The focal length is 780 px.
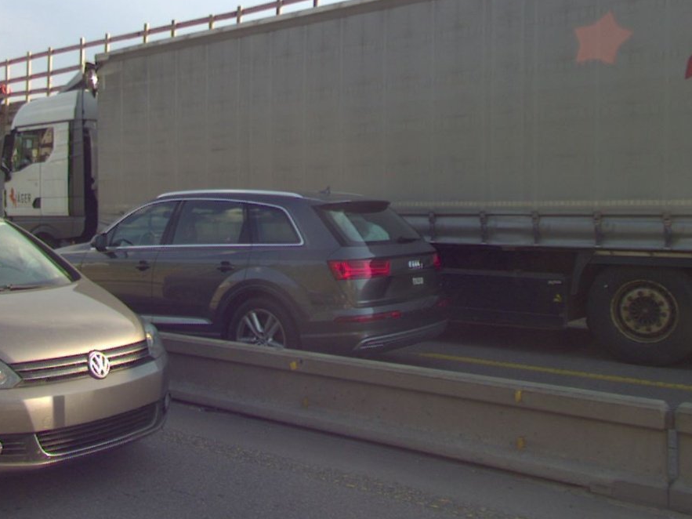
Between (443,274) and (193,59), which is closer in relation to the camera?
(443,274)

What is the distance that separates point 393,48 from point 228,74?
2498 mm

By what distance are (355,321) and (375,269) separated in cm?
42

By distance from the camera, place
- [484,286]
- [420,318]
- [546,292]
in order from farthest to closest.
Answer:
[546,292], [484,286], [420,318]

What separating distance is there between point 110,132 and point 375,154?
15.7 feet

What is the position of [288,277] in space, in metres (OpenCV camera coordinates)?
(-0.49, 0.14, 6.57)

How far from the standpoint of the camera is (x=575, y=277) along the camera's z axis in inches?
328

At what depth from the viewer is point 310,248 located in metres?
6.52

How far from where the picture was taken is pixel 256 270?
674 cm

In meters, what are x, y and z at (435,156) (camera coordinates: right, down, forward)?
(0.98, -1.12, 8.97)

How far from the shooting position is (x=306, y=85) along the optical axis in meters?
9.86

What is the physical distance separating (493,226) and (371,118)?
1912 mm

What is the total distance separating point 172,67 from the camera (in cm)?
1109

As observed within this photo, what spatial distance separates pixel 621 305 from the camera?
30.6 ft

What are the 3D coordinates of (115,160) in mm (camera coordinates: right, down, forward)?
(-3599, -1505, 11845)

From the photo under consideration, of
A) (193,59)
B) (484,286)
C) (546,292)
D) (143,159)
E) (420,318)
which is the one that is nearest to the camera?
(420,318)

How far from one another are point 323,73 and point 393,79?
1.01m

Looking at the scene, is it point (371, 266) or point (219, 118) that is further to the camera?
point (219, 118)

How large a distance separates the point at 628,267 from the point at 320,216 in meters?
3.48

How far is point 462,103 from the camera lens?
874cm

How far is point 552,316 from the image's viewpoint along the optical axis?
8438 millimetres

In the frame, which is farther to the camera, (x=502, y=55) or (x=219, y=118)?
(x=219, y=118)

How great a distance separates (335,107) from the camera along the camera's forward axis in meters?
9.60
